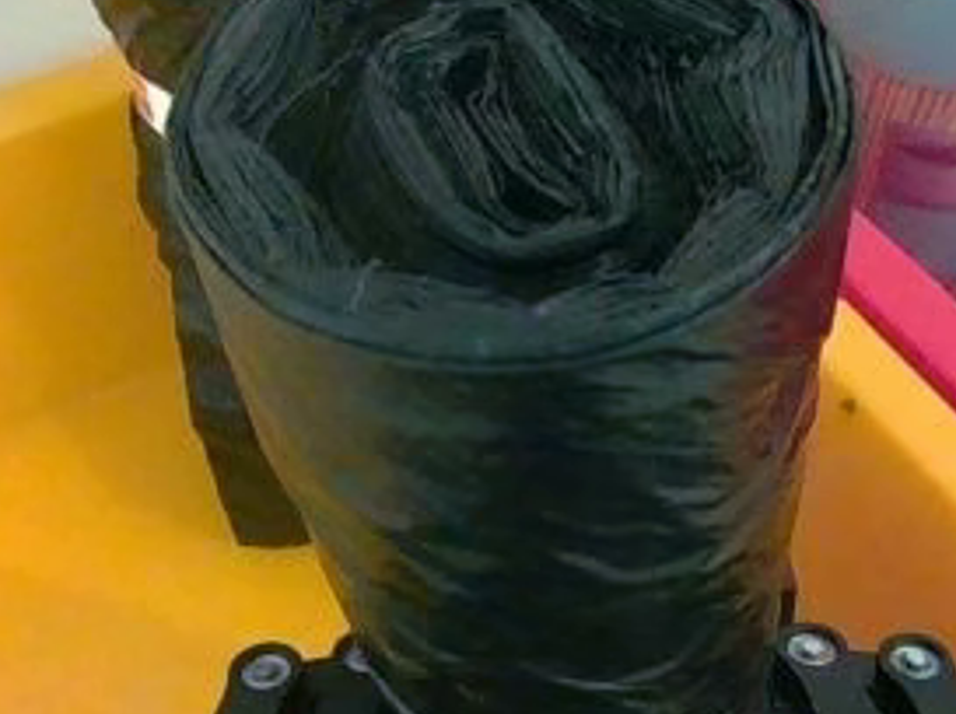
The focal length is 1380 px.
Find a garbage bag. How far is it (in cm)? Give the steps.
Location: (513, 152)
Opposite edges: (211, 303), (811, 407)
Size in the image = sqrt((811 - 211)**2 + (407 - 303)**2) = 609 px
True size ~ 4.3 cm
Depth = focal length * true size / size in the image = 1380 * 4.3 / 609 = 9.7 cm
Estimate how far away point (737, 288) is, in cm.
8.4
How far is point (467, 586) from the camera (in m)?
0.10
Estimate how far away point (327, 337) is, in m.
0.08
